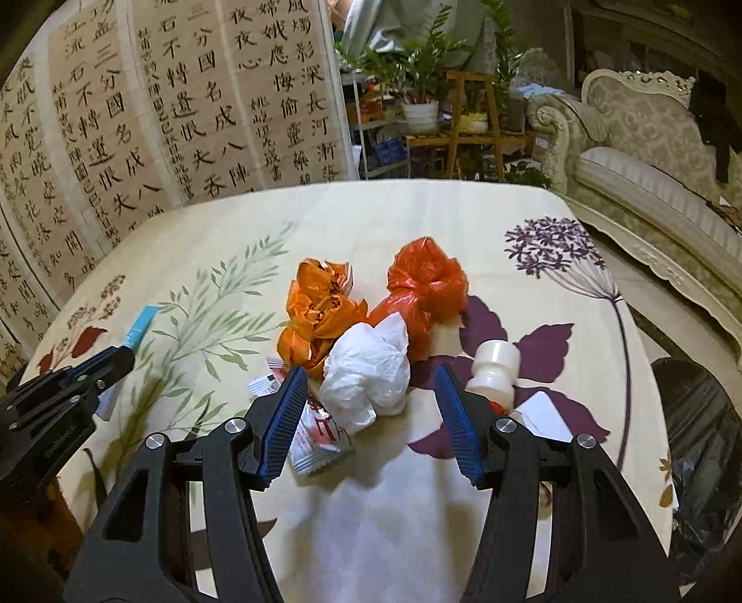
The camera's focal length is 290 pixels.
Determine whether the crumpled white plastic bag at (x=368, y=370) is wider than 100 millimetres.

No.

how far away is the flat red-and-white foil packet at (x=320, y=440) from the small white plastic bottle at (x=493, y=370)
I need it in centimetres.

Around 9.1 centimetres.

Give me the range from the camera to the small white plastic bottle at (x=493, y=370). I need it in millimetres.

Around 130 millimetres.

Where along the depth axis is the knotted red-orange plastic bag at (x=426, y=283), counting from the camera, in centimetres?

Around 16.5 centimetres.

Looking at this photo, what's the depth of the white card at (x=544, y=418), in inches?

Around 4.6 inches.

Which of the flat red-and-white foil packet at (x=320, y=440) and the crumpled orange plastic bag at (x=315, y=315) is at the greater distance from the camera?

The crumpled orange plastic bag.

